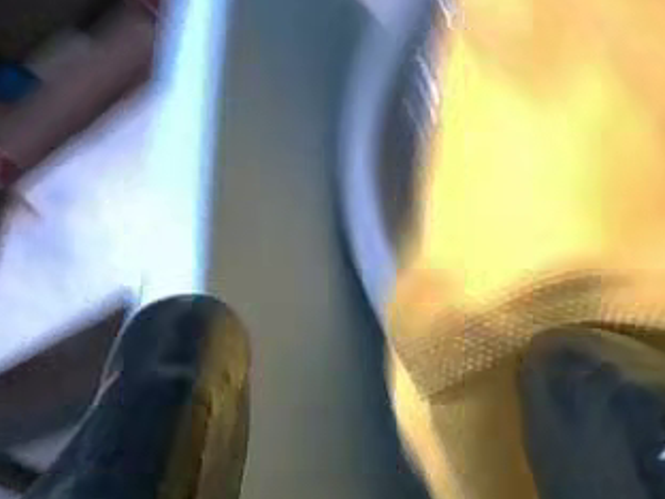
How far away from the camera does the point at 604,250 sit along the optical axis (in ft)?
0.327

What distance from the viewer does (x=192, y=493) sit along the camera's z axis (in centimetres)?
6.7

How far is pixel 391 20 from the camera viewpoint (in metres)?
0.363

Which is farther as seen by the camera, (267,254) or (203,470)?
(267,254)

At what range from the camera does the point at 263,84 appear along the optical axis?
34.1cm

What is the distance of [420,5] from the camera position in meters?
0.365

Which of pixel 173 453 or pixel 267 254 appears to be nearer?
pixel 173 453

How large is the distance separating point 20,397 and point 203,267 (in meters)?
0.583

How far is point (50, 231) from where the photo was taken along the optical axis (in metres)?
0.904

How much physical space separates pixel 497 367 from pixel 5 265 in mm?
906

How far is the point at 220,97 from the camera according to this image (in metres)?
0.310

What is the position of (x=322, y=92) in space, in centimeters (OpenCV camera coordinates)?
(-0.5, -6.8, 38.0)

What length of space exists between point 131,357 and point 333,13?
14.81 inches

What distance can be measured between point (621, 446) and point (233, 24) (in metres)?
0.303

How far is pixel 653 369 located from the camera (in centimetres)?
7.9

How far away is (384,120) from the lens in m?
0.342

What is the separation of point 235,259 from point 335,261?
55 mm

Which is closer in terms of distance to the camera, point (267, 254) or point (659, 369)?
point (659, 369)

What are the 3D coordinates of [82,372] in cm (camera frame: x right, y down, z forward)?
(-21.3, 10.4, 72.2)

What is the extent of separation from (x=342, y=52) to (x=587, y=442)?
0.358 meters

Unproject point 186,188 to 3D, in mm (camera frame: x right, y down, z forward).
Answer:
(-46, -19, 271)
